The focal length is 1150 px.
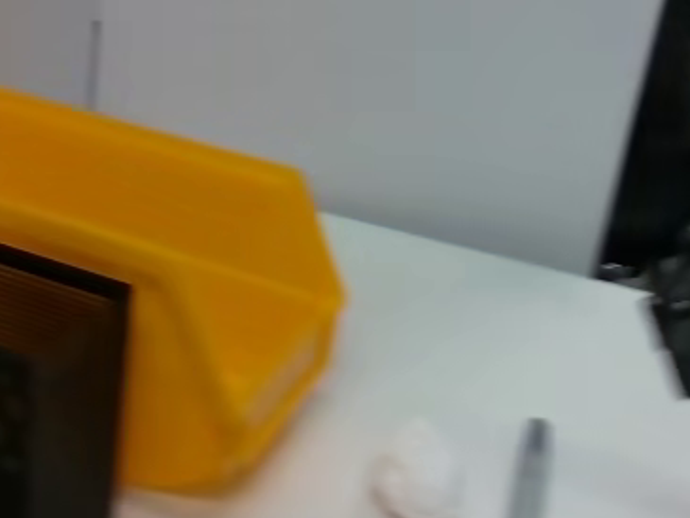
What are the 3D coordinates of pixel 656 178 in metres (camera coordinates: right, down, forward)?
(0.552, -0.144, 2.068)

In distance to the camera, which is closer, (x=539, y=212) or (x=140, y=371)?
(x=140, y=371)

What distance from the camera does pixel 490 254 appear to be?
838mm

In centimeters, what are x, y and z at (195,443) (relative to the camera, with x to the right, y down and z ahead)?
(-6.2, 7.7, 48.0)

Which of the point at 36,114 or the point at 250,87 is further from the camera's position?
the point at 250,87

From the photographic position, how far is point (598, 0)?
2.642 ft

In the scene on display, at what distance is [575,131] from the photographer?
83.9 cm

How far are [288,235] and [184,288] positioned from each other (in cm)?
12.8

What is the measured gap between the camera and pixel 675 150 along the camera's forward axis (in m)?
2.091

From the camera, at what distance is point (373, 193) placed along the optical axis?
0.879 metres

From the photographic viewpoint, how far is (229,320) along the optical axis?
1.943 ft

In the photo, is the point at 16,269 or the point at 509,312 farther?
the point at 509,312

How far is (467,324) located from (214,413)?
0.288 m

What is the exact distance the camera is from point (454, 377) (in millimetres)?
655

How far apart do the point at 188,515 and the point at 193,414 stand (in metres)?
0.052

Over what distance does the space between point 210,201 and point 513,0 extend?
336 mm

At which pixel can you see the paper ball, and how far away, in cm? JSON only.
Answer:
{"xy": [418, 473], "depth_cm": 51.6}

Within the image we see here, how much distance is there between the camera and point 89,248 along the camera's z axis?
1.500 ft
